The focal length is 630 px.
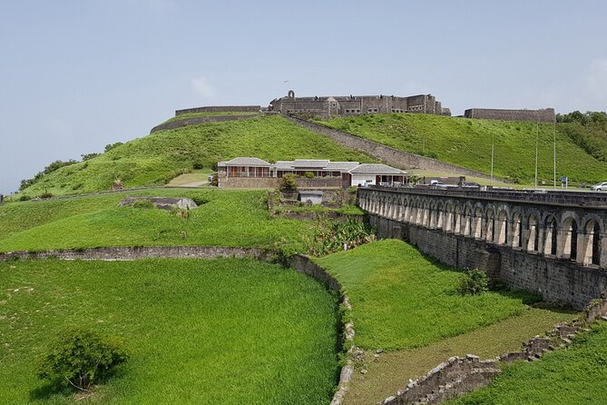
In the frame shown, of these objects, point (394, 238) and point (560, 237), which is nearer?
point (560, 237)

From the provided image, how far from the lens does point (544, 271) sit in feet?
78.3

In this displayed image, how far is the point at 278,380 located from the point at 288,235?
27.0 m

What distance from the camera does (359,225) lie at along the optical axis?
176 feet

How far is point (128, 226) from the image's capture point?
5528 cm

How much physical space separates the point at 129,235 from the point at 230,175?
77.3 ft

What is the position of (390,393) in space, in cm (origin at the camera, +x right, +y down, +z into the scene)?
(266, 583, 1916)

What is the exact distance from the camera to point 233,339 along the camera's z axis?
29672mm

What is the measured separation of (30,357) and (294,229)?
26.7 meters

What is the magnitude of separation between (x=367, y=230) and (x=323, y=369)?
29.7 metres

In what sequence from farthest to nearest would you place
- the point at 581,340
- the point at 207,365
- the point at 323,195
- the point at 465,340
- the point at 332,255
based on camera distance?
1. the point at 323,195
2. the point at 332,255
3. the point at 207,365
4. the point at 465,340
5. the point at 581,340

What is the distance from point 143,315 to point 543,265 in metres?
21.4

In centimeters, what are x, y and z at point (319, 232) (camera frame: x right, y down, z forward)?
(134, 249, 5134)

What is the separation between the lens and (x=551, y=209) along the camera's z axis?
24.1 metres

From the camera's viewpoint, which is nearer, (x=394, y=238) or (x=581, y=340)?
(x=581, y=340)

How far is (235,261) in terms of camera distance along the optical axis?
4619 cm

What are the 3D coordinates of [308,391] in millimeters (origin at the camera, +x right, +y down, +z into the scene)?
(159, 6643, 22031)

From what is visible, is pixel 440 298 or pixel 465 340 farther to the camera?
pixel 440 298

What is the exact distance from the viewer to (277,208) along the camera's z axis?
58.8 m

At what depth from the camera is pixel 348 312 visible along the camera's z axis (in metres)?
27.7

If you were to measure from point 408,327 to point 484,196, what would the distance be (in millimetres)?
9035

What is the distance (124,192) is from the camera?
72.5 m

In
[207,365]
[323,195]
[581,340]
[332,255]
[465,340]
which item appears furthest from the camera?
[323,195]
